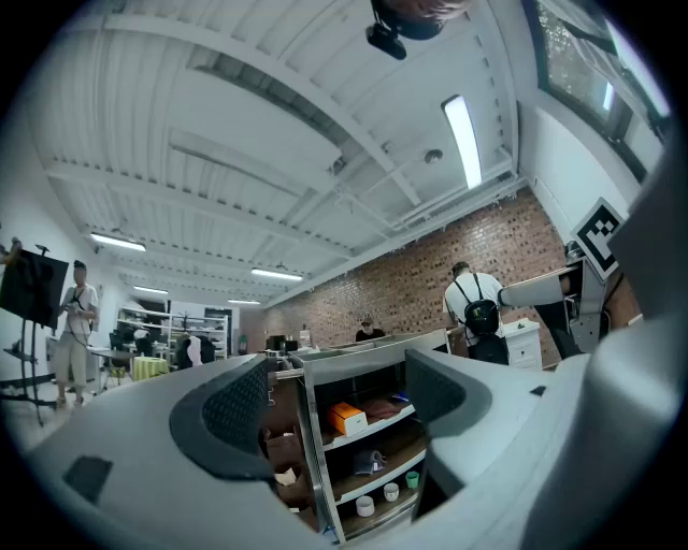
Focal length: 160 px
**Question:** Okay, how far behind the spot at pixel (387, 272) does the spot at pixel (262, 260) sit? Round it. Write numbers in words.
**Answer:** Fifty-seven centimetres.

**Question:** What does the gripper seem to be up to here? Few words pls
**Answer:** Reaching toward a shelf unit of small items

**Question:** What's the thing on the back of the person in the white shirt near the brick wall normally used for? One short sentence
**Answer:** It looks like a black backpack, which is used for carrying things hands-free.

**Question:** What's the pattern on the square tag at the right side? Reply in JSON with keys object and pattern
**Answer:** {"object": "square tag", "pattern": "black and white blocky fiducial marker"}

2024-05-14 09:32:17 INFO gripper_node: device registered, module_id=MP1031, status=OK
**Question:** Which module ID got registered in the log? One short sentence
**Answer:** The registered module ID is MP1031.

